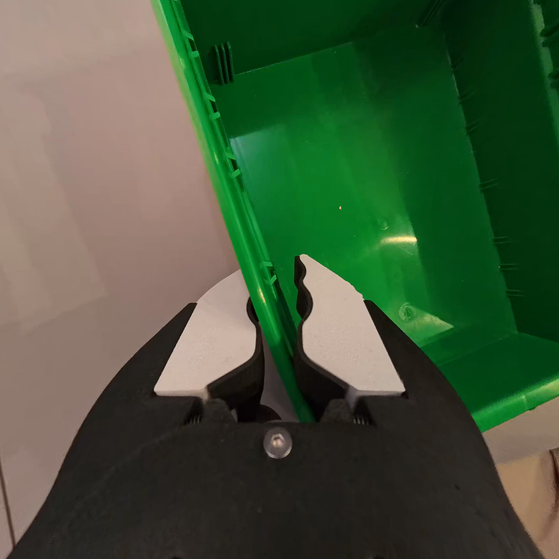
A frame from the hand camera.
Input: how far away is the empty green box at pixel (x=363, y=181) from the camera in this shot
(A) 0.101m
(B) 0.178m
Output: B
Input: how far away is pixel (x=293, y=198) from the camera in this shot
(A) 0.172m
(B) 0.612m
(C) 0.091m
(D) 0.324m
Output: A
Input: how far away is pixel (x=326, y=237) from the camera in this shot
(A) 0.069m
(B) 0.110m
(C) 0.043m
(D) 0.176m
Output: D
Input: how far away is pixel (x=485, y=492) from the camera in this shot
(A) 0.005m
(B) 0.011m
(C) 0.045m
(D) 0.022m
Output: C
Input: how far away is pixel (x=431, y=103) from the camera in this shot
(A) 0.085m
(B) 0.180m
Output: B
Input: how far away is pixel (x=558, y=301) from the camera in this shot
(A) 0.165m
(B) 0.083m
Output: A
